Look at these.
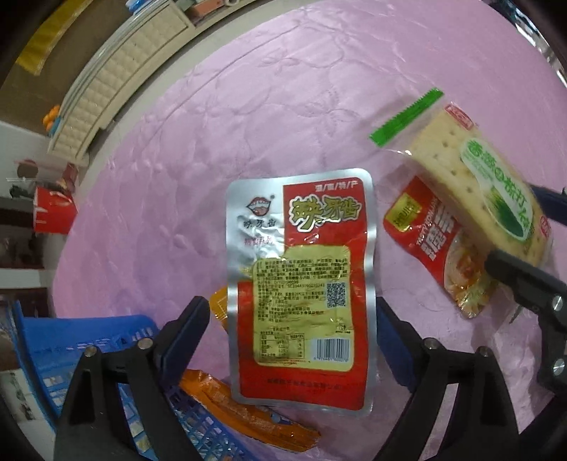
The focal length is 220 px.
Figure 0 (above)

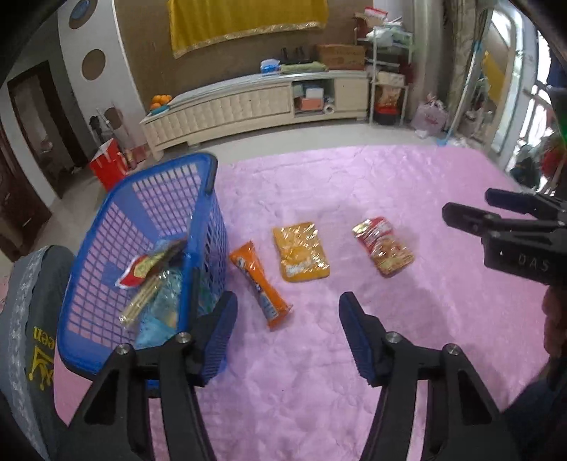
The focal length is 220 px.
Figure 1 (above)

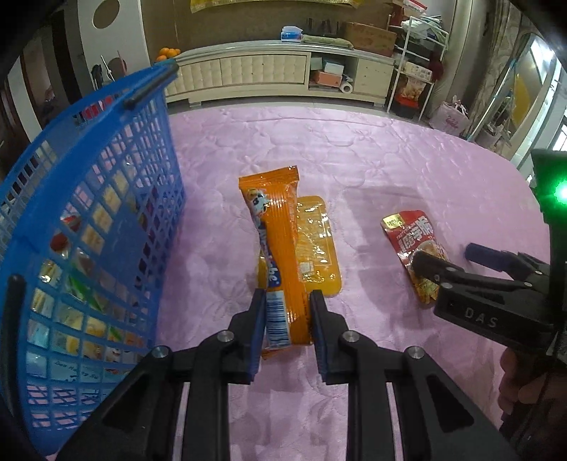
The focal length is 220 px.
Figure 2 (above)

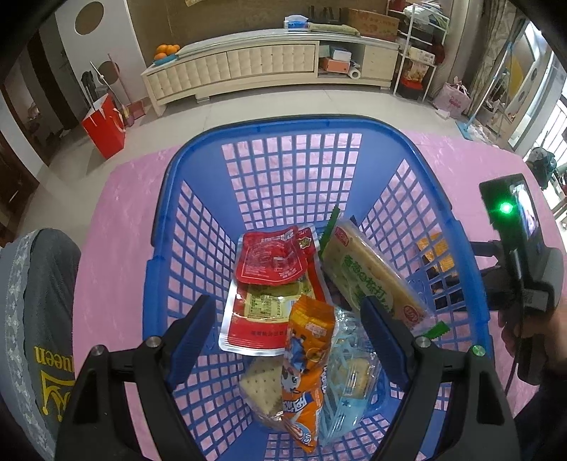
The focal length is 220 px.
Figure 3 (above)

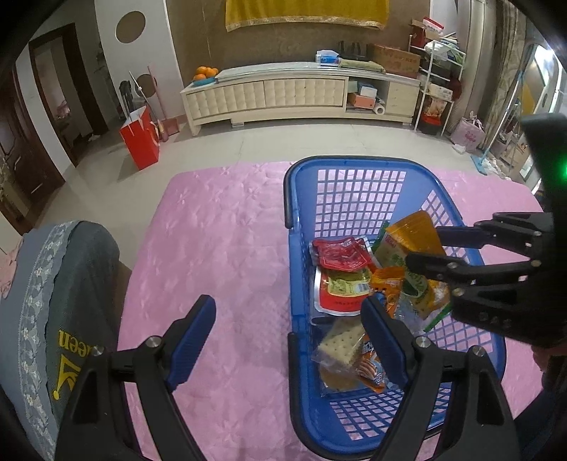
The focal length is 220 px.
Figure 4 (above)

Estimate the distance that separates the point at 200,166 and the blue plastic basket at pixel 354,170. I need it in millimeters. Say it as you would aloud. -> One thousand one hundred twenty-eight millimetres
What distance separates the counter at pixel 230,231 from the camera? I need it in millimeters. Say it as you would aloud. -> Three hundred seventeen millimetres
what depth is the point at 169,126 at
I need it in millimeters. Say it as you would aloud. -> One thousand four hundred fifty-six millimetres
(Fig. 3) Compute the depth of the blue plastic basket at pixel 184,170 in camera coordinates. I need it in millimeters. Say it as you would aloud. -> One hundred twenty-eight millimetres
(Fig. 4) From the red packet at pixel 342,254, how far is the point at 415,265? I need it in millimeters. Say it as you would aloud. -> One hundred twenty millimetres
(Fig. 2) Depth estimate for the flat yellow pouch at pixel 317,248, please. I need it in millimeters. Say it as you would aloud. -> One hundred sixty-two millimetres
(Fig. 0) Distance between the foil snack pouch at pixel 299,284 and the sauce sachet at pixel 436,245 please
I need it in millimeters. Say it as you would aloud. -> Seventy-seven millimetres
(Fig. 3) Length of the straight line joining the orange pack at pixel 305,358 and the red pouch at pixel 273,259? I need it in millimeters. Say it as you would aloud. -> One hundred five millimetres
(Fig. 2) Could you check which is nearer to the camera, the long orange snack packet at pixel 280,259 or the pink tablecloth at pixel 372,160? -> The long orange snack packet
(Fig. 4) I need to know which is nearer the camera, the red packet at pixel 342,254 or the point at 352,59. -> The red packet at pixel 342,254
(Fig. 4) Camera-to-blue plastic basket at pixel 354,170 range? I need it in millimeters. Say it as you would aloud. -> Two hundred twenty millimetres
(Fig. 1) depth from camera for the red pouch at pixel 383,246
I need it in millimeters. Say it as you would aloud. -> Two hundred sixty-three millimetres
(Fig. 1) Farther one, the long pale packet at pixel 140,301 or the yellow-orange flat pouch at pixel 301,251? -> The yellow-orange flat pouch
